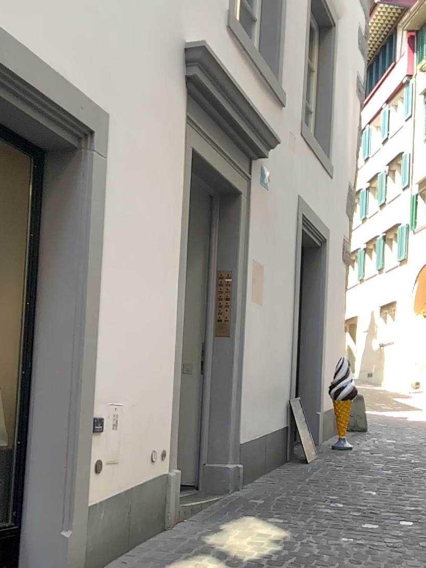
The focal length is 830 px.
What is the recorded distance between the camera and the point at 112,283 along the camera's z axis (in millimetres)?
4137

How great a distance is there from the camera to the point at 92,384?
392 cm

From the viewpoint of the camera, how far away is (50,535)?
3694 mm

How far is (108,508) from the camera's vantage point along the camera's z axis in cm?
415

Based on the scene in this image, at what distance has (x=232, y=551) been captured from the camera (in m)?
4.38

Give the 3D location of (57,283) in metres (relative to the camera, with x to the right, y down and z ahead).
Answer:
(-0.73, 0.00, 3.89)

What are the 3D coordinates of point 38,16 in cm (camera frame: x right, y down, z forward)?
(-73, -112, 359)

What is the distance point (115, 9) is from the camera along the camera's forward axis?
4.30 metres

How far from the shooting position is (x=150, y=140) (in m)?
4.71

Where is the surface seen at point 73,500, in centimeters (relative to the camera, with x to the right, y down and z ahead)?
(-64, 100, 375)

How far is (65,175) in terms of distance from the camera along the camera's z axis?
3964mm

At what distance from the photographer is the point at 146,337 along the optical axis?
4564 millimetres

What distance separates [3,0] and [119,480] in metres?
2.35
